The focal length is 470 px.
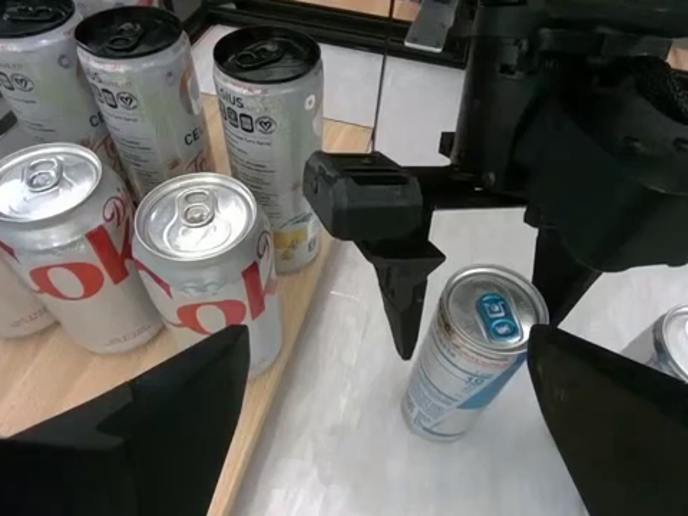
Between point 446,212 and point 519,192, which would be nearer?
point 519,192

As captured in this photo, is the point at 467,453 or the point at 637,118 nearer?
the point at 637,118

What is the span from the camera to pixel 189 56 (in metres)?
0.25

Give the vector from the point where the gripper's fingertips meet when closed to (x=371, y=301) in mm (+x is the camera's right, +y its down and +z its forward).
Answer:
(14, 17, 280)

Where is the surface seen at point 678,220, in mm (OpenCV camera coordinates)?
(97, -11, 133)

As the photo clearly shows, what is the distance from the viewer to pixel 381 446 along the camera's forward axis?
0.32 metres

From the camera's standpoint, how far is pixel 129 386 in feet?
0.24

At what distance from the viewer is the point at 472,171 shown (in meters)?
0.19

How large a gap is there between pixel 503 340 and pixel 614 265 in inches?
3.35

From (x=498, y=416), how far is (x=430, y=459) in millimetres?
61

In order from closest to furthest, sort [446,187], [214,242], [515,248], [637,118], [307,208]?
[637,118] < [446,187] < [214,242] < [307,208] < [515,248]

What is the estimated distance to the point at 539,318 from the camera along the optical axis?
229 millimetres

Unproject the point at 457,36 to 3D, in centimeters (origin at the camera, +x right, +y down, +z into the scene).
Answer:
(15.6, -30.2, 63.3)

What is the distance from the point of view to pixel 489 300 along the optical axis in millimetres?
233

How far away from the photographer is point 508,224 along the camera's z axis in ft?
1.49

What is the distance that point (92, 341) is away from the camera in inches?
10.76

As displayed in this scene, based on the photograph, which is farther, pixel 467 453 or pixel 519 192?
pixel 467 453

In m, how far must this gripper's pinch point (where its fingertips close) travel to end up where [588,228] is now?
0.08

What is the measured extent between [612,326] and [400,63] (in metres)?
0.43

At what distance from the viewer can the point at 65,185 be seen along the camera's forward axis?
0.716ft

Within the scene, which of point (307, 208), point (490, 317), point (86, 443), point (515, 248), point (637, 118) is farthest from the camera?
point (515, 248)

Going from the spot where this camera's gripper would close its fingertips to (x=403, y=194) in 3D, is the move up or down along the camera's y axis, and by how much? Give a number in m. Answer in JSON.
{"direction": "up", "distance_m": 0.041}

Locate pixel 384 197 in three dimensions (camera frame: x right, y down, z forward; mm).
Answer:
(13, -20, 152)

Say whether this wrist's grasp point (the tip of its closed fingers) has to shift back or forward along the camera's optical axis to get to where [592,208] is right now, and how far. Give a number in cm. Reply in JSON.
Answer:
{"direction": "forward", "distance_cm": 3.4}

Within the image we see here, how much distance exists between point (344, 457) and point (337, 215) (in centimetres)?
21.9

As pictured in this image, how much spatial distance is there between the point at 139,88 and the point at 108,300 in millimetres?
113
